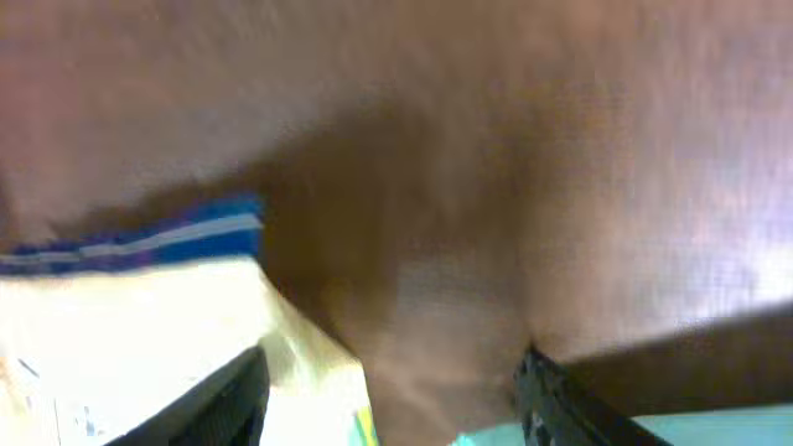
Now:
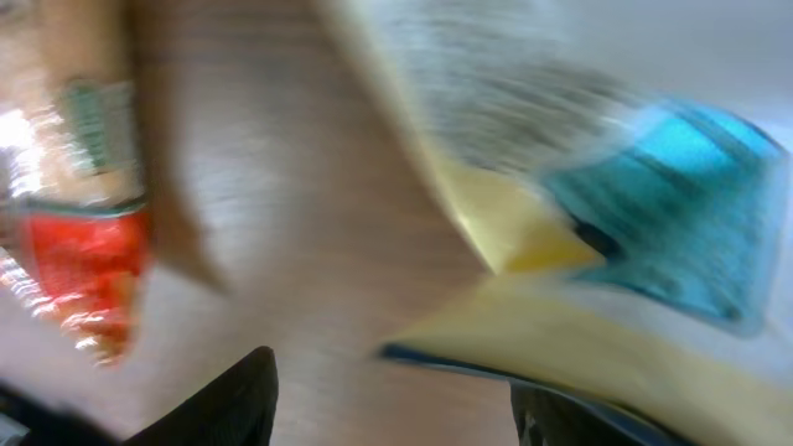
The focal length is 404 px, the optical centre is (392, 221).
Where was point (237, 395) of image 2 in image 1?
on the gripper
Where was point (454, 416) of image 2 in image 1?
out of view
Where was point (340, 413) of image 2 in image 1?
out of view
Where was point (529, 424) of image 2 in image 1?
on the gripper
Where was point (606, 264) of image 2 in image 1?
out of view
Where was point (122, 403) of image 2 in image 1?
out of view
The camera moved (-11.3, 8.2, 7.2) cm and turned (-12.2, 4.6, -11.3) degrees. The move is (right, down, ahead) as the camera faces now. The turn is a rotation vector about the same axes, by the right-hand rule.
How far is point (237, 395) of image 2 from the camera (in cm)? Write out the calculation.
In image 1: it moves with the camera, so can't triangulate
Depth ≈ 7.2 cm
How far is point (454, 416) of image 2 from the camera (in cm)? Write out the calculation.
In image 1: out of view, so can't triangulate
Depth ≈ 15.8 cm
